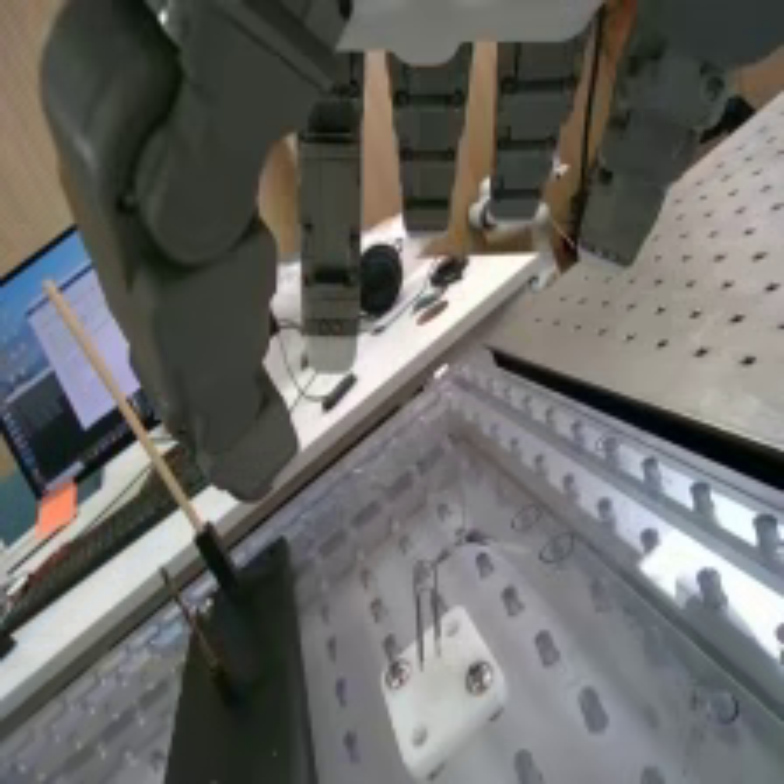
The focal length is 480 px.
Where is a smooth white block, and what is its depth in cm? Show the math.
Pixel: (439, 705)
Endpoints: (404, 654), (474, 732)
Size in pixels = sqrt((474 - 404)^2 + (732 - 654)^2) = 105 px
Real size ≈ 3.8 cm
Depth = focal length * real size / size in pixels = 480 * 3.8 / 105 = 17.4 cm
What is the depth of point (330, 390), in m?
0.804
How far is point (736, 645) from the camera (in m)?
0.139
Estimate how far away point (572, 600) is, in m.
0.179
